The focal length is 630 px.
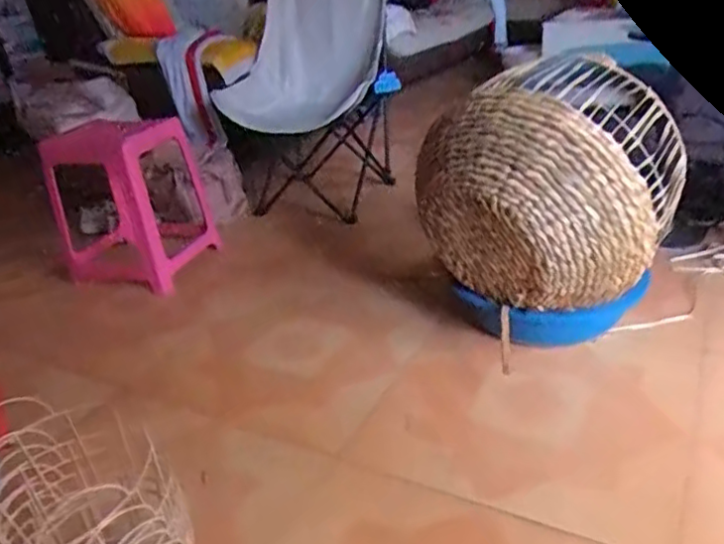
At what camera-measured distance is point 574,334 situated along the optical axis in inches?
55.20

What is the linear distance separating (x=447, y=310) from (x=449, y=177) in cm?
34.0

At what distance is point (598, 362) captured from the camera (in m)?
1.347

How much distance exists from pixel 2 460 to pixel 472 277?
0.939 meters

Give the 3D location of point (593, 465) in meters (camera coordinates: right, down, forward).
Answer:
(0.398, 0.331, 1.087)

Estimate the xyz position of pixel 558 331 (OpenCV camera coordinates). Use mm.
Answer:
(429, 129, 1378)

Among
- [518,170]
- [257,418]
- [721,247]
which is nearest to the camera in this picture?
[518,170]

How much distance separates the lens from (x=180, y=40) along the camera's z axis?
7.374 feet

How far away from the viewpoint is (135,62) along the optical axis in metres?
2.578

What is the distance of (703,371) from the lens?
131.3cm

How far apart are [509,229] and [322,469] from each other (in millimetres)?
577

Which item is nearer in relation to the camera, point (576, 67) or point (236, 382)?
point (576, 67)

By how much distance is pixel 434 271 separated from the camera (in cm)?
146.6

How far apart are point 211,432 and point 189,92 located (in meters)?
1.370

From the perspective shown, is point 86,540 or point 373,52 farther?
point 373,52

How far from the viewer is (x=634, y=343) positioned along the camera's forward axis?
140.8cm

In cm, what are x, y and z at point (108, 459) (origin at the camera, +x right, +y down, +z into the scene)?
(-38.8, 28.6, 96.8)

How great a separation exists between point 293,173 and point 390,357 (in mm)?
1111

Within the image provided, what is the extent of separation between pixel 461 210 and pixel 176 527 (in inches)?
31.14

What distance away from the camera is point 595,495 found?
1040 millimetres

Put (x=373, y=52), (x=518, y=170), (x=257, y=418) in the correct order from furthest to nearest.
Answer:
(x=373, y=52), (x=257, y=418), (x=518, y=170)

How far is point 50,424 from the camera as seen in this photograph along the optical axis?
91.0cm
